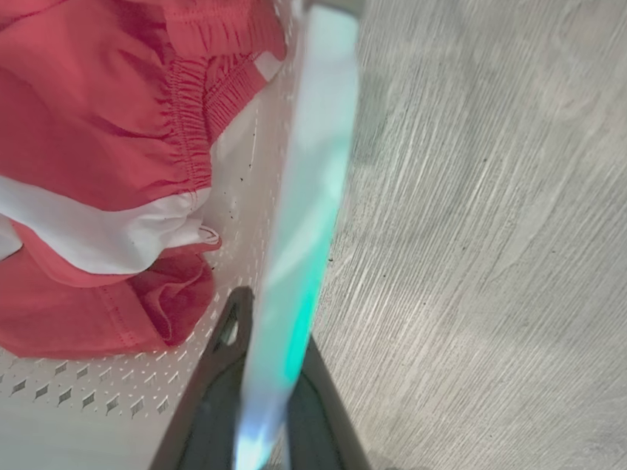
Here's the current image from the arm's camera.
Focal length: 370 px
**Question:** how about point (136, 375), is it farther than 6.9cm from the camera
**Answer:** yes

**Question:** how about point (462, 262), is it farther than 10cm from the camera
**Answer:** yes

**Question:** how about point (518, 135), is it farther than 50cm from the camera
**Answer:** no

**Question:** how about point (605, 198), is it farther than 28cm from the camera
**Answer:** no

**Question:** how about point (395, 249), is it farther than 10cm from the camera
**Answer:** yes

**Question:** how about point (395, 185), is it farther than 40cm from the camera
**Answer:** no

